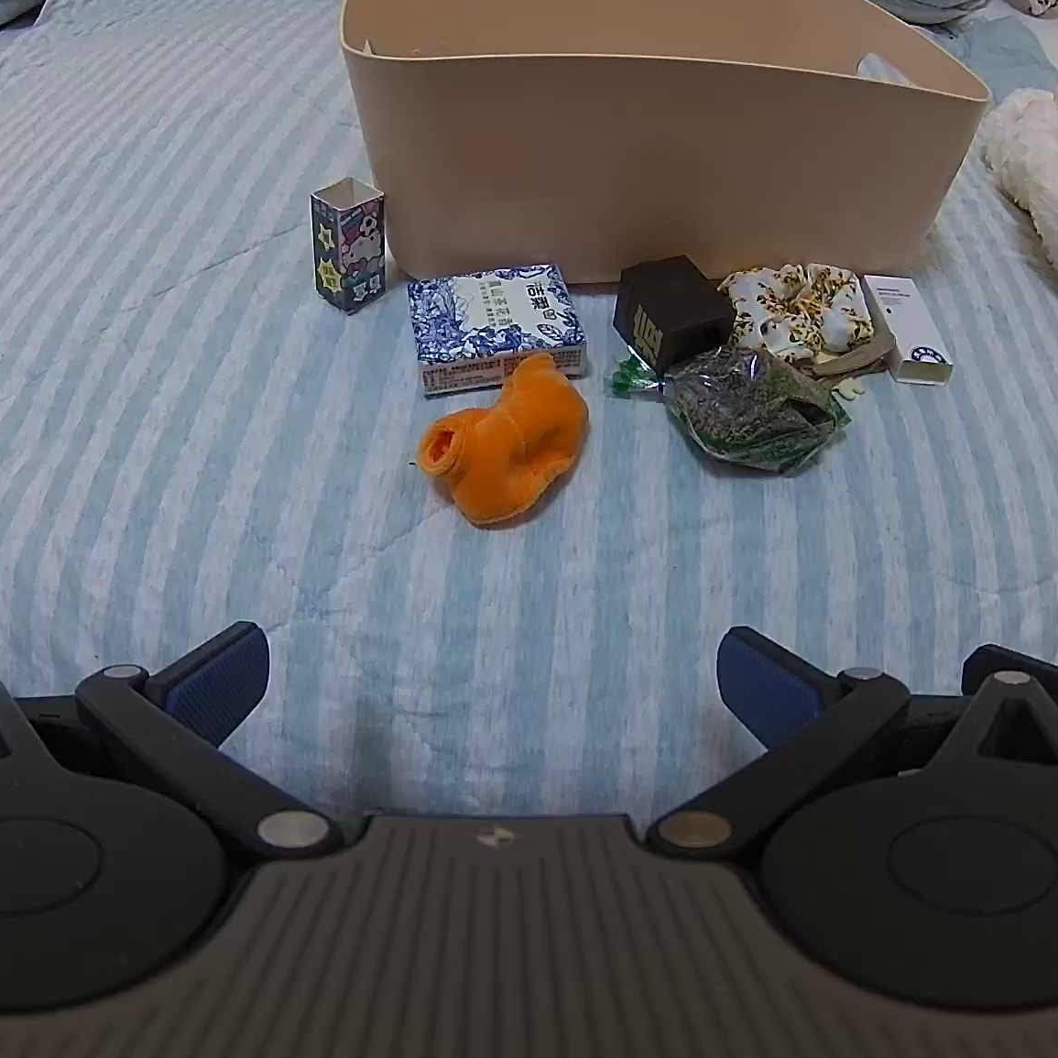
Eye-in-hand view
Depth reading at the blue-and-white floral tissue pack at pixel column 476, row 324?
0.252m, roughly.
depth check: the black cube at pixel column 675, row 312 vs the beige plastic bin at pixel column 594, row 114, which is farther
The black cube is farther.
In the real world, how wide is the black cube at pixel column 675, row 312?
My estimate is 0.045m.
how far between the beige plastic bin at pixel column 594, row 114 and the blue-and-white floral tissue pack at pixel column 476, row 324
Roughly 0.090m.
